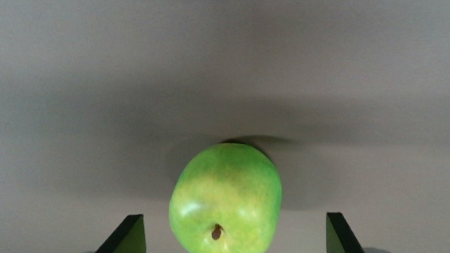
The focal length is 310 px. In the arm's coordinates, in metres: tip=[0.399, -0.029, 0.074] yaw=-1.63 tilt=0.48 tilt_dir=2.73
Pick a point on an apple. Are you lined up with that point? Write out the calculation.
Apple: pixel (227, 202)
Spot straight below the gripper: (258, 129)
Offset right in the picture ~ -0.011 m
Offset up in the picture ~ -0.016 m
Picture right, in the arm's axes = (cos(yaw), sin(yaw)) = (cos(-1.63), sin(-1.63)) = (-0.059, -0.998)
Picture up, in the arm's axes = (-sin(yaw), cos(yaw)) = (0.998, -0.059)
Move = offset right * picture right + offset up * picture up = -0.011 * (-0.059, -0.998) + (-0.016) * (0.998, -0.059) = (-0.015, 0.012) m
New position = tip + move = (0.399, -0.029) + (-0.015, 0.012) = (0.384, -0.017) m
Distance to move = sqrt((-0.015)**2 + 0.012**2) = 0.019 m
Lined up (within 0.02 m)? 0.019 < 0.02, so yes
